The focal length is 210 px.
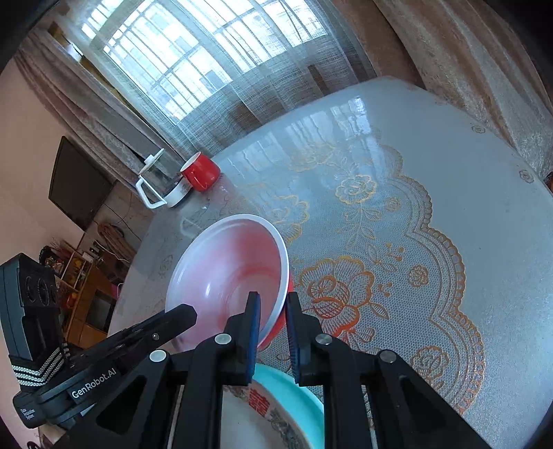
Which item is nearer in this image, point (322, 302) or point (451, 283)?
point (451, 283)

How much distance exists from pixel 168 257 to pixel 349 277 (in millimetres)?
402

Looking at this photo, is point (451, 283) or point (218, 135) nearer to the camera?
point (451, 283)

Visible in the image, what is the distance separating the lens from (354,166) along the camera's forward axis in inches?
11.08

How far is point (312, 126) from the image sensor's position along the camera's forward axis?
0.43 m

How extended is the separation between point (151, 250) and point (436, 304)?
64.0cm

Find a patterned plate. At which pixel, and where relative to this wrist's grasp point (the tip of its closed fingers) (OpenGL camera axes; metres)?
[266, 414], offset (-0.005, -0.088, 0.014)

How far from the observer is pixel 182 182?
0.59 metres

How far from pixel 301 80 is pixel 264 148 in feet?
1.62

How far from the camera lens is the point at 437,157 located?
0.20 metres

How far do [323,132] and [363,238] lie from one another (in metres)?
0.29

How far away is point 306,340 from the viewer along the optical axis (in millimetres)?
78

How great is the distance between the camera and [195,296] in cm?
17.4

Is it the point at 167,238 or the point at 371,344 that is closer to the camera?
the point at 371,344

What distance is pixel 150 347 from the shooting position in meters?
0.11

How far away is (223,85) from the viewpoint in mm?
792

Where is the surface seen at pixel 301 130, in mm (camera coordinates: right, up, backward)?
(70, 264, -453)

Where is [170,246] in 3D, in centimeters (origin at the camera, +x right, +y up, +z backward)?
(-24.6, -1.2, -47.5)

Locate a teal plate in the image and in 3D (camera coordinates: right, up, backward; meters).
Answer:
(304, 397), at (0.026, -0.124, -0.134)
